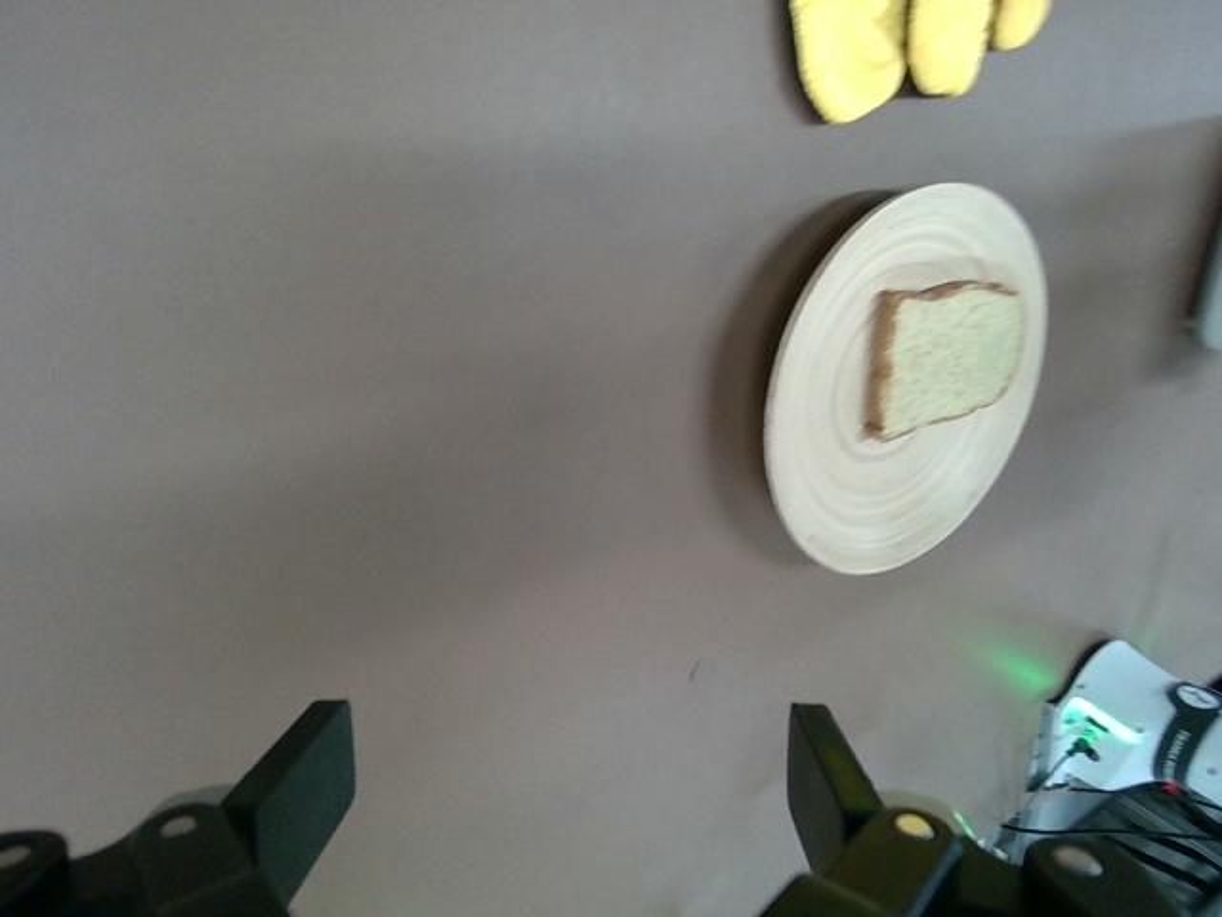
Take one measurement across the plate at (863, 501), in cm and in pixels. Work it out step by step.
Physical span ≈ 29.7 cm
Opposite edges: (819, 562), (990, 191)
Span in the image = √((990 − 819)² + (562 − 191)²) = 409 px
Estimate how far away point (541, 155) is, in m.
0.402
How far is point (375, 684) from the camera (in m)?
0.454
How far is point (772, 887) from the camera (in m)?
0.764
